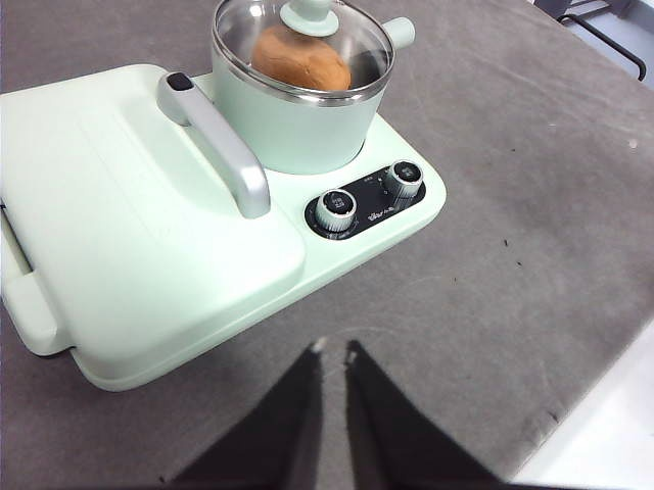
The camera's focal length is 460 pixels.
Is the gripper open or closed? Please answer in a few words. It appears to be open.
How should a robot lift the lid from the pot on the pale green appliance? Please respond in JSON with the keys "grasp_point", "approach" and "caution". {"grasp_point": "the pale green knob at the centre of the lid", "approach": "from above, closing on both sides of the knob and lifting straight up", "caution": "grip gently and avoid striking the glass, as the pot and lid may be hot"}
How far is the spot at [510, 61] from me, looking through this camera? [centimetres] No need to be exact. 74 cm
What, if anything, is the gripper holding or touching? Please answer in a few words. Nothing.
